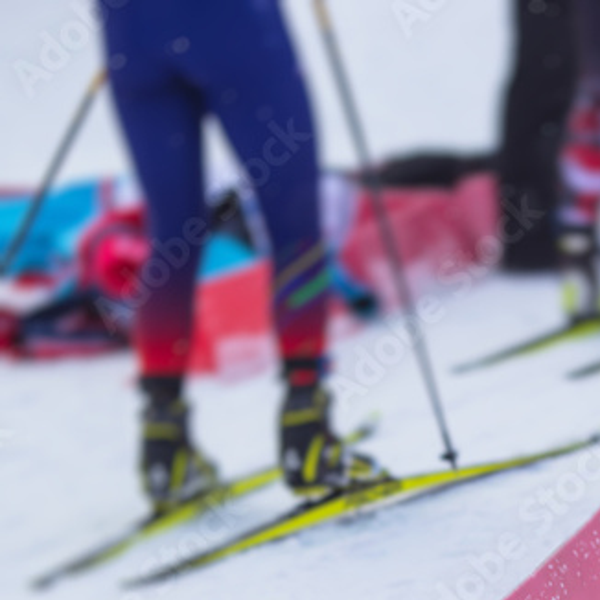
longest dimension the black ski boot at (170, 450)
In feet, please. 1.0
Camera-to-yellow ski at (175, 516) range (feet)? 13.2
